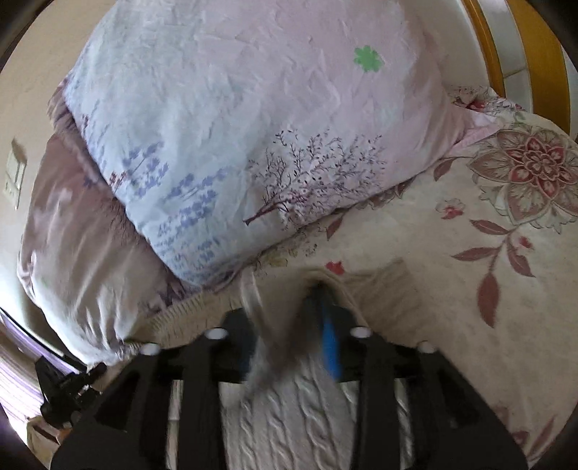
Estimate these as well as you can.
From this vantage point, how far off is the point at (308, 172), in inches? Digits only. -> 7.1
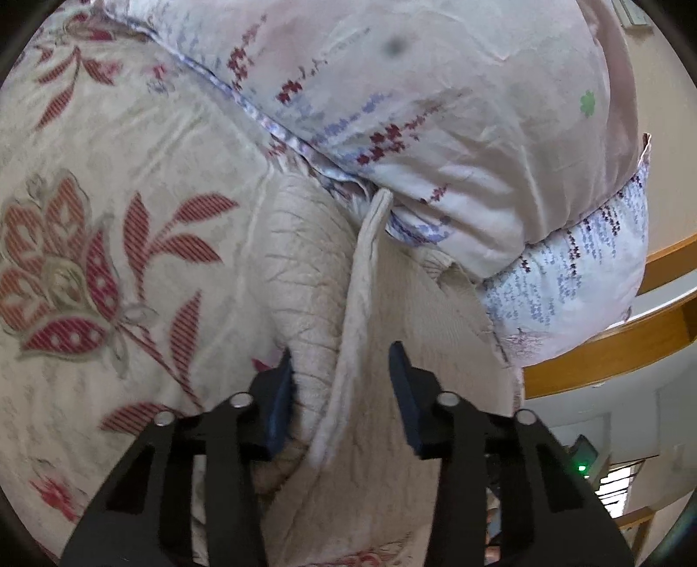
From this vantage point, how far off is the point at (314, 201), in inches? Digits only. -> 6.4
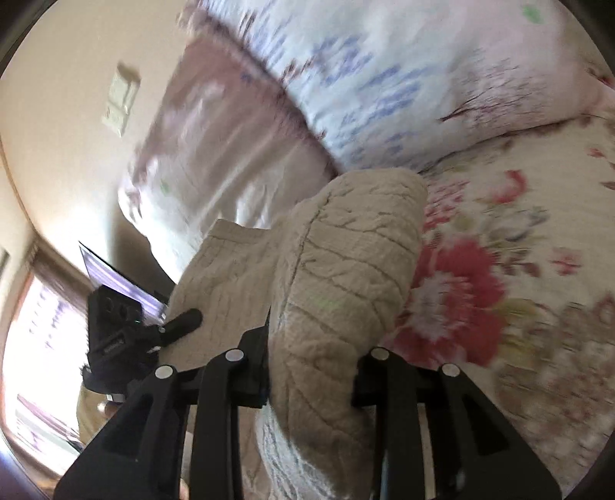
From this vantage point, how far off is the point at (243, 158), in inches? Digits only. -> 11.0
